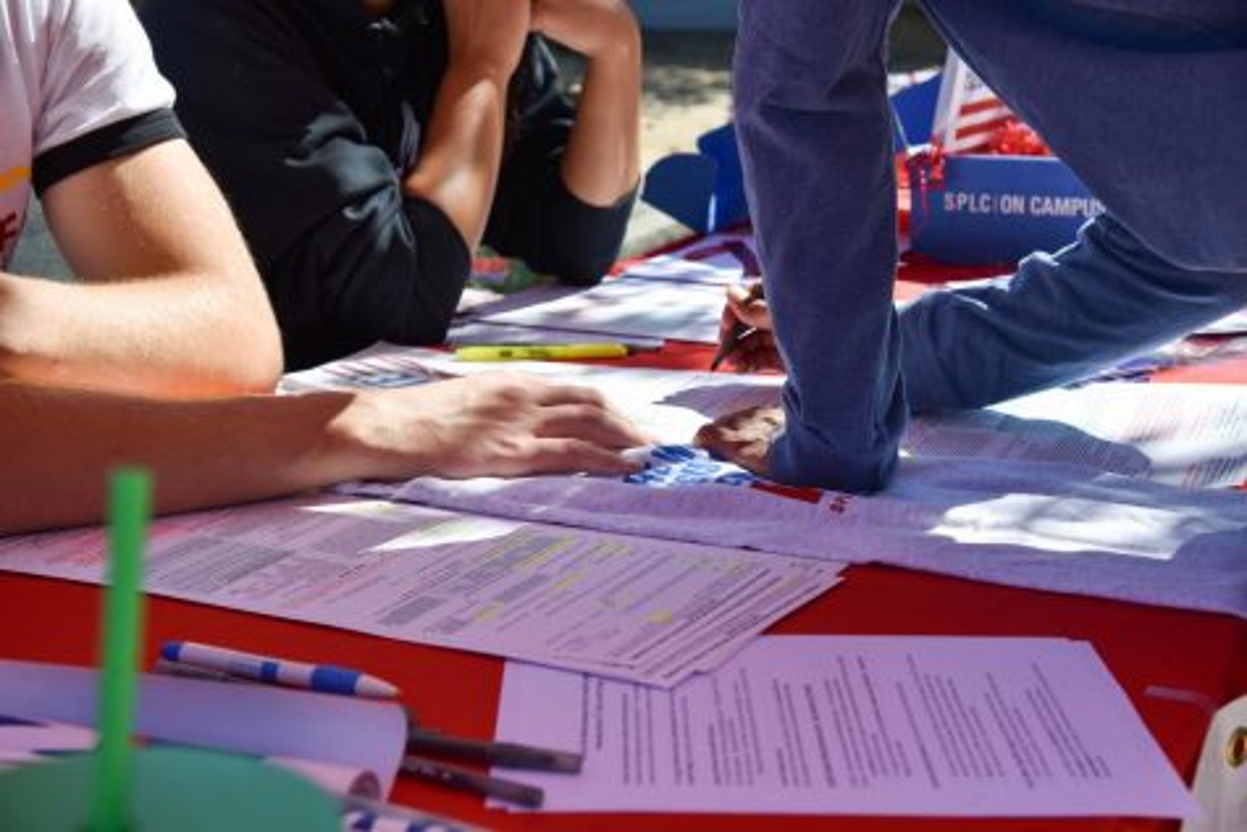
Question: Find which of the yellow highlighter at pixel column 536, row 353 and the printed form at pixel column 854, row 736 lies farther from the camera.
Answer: yellow highlighter

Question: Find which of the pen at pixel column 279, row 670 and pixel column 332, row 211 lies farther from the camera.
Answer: pixel column 332, row 211

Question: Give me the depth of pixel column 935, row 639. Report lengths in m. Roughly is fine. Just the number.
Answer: 1.33

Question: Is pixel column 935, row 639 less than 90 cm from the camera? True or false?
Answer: False.

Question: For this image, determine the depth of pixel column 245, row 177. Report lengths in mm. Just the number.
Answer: 1990

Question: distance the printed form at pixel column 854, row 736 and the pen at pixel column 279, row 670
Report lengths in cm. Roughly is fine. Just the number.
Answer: 26

